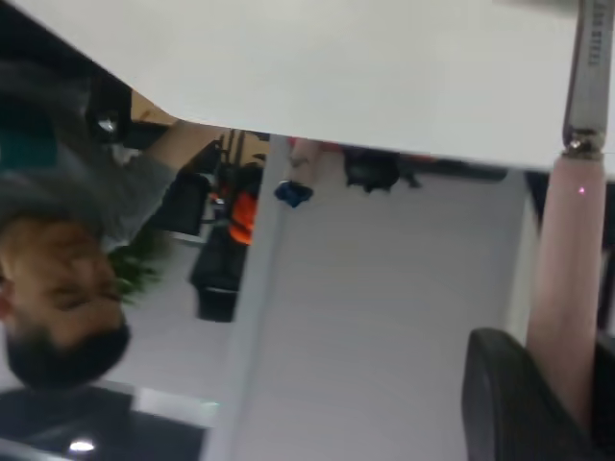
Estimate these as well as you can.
Give me the range from the camera to the spot at [482, 116].
A) 0.77 m B) 0.47 m
Answer: B)
How far back is the spot at [208, 213] relative to the spot at [526, 116], as seen by the camera?
A) 1.61 m B) 3.12 m
Answer: B)
The spot at [457, 270] further away than the spot at [127, 424]?
A) No B) Yes
Answer: A)
Estimate depth: the spot at [224, 220].
A) 6.76 m B) 3.57 m
Answer: B)
What's the 3D distance the spot at [457, 270] to the spot at [526, 116]?
A) 1.08 m B) 0.37 m C) 0.64 m
Answer: A)
Distance of the spot at [208, 213] relative to the spot at [283, 303]?
A) 2.08 m B) 3.65 m C) 6.40 m
Answer: A)
